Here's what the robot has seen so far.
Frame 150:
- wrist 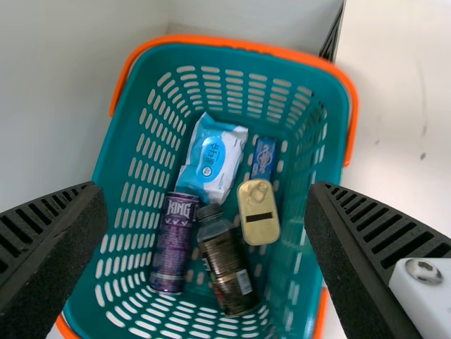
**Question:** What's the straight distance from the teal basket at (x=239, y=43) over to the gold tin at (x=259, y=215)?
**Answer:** Approximately 248 mm

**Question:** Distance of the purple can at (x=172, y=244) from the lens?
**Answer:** Approximately 421 mm

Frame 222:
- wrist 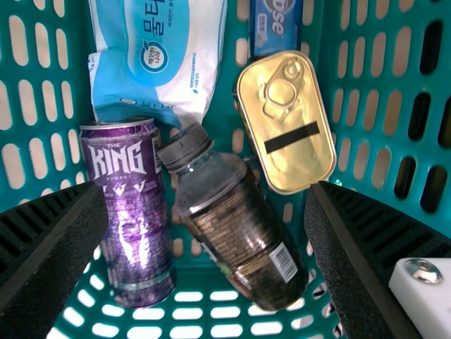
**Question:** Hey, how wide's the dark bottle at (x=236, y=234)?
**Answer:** Approximately 57 mm

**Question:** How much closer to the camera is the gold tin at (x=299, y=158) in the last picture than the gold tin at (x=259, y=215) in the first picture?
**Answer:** 223 mm

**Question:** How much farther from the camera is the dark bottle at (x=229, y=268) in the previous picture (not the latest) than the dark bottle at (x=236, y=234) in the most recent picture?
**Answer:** 200 mm

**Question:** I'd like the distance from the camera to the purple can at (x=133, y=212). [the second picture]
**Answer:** Approximately 202 mm

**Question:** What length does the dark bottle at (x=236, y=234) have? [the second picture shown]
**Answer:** Approximately 164 mm

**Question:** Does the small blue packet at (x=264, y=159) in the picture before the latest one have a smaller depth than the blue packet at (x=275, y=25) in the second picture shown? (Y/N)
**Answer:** N

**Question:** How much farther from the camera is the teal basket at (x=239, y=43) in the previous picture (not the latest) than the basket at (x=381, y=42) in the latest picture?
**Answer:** 173 mm

